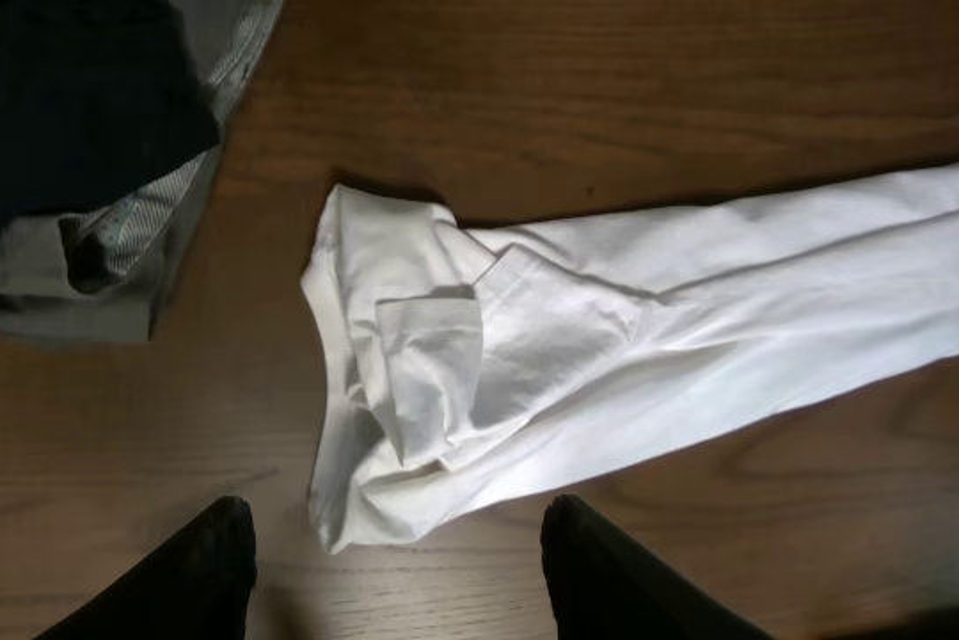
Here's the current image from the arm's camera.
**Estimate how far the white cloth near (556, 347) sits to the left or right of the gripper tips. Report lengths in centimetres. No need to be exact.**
Probably 10 cm to the right.

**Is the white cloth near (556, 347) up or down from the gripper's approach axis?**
Move the gripper down.

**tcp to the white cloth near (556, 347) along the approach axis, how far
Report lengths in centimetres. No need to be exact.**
About 25 cm, forward only.

